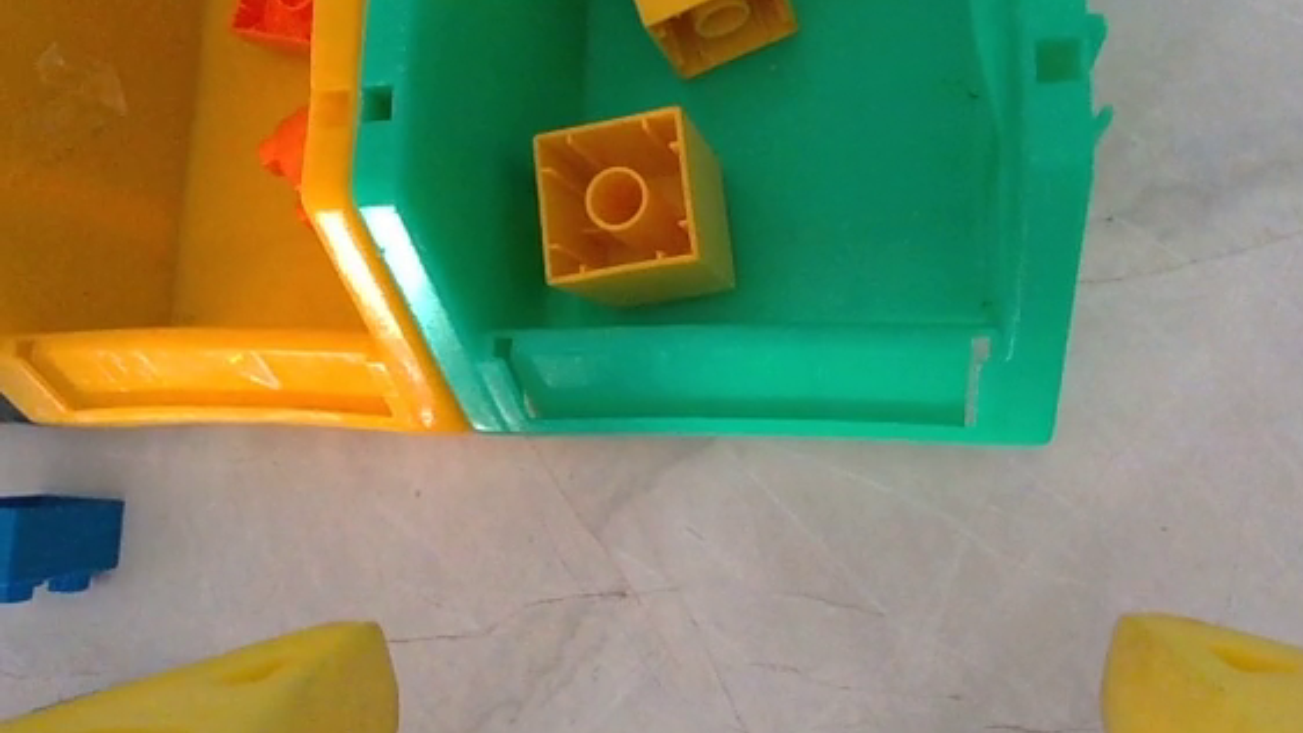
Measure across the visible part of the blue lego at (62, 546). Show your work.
Physical span ≈ 2.7 cm
Edges: (62, 495), (62, 592)
Span in pixels = 592 − 495 = 97 px
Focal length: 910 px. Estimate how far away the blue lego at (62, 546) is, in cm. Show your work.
Depth = focal length × physical span ÷ span in pixels = 910 × 2.7 ÷ 97 = 25.3 cm
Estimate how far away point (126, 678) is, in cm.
25.1
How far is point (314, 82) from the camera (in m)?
0.162
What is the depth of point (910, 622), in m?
0.203
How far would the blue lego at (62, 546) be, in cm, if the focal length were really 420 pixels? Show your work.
Depth = focal length × physical span ÷ span in pixels = 420 × 2.7 ÷ 97 = 11.7 cm
